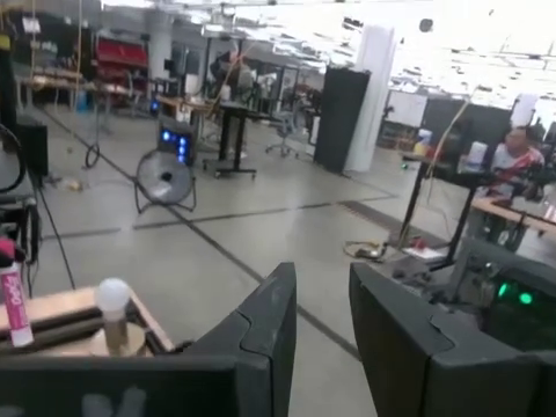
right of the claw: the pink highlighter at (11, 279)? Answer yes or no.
no
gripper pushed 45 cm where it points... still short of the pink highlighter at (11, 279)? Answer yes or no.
no
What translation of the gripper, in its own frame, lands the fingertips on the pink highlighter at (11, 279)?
left: 31.4 cm, down: 16.0 cm, forward: 26.0 cm
